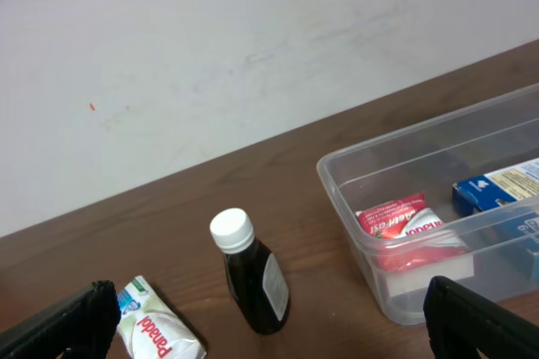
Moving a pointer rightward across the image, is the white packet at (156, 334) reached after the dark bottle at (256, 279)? no
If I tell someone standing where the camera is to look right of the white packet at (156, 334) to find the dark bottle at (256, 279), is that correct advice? yes
